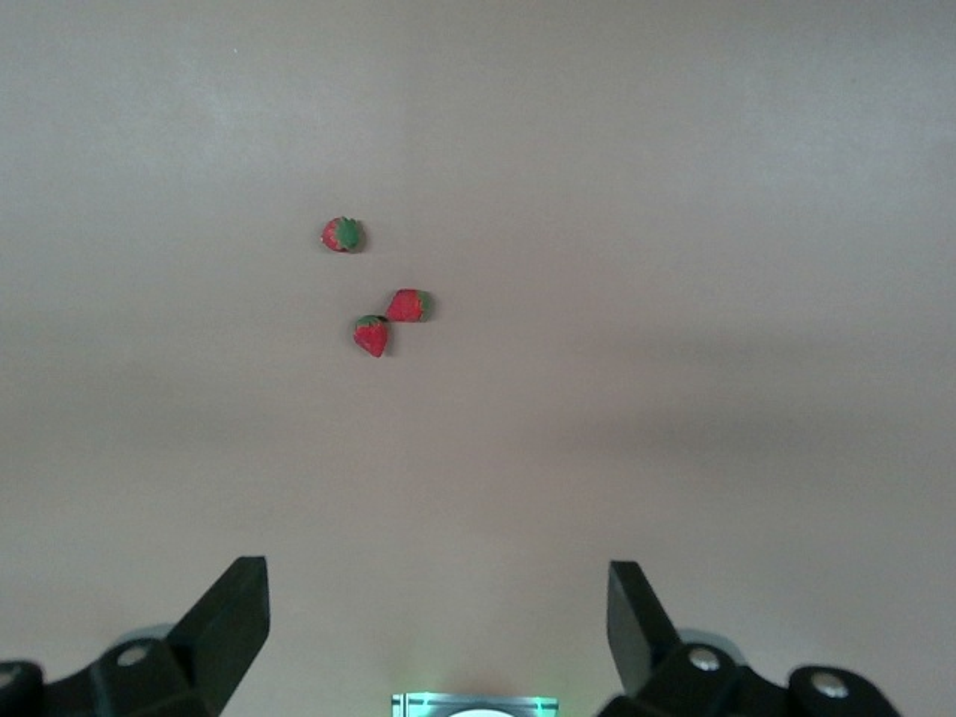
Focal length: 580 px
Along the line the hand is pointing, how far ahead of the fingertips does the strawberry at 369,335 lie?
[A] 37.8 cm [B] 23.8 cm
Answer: [A]
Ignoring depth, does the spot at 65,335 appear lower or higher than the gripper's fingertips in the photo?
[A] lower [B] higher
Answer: [B]
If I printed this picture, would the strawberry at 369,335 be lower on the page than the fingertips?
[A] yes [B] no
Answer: [B]
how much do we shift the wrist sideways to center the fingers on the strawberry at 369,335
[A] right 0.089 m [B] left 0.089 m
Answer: [B]
